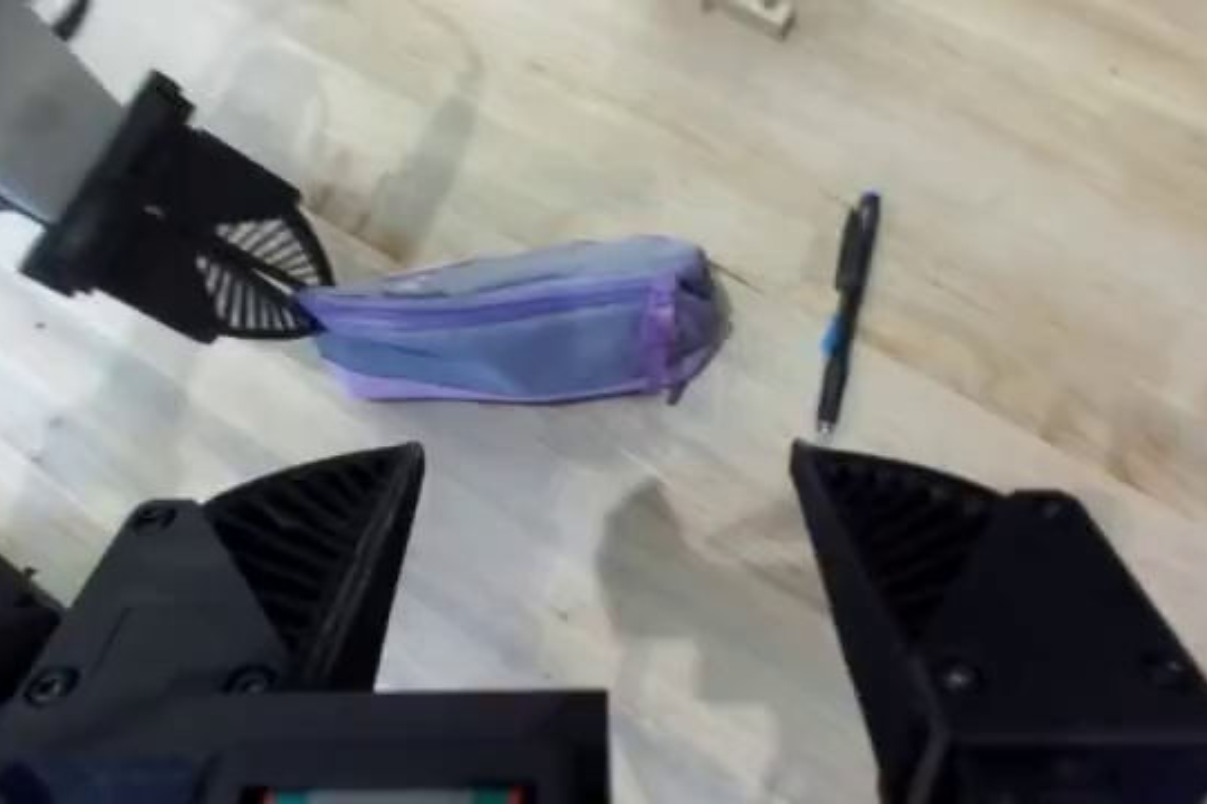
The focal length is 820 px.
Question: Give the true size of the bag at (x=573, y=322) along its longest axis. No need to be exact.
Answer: about 20 cm

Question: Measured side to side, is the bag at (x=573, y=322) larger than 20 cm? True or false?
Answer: false

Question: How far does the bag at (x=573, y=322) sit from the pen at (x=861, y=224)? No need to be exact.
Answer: about 17 cm

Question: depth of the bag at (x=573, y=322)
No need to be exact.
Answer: about 39 cm

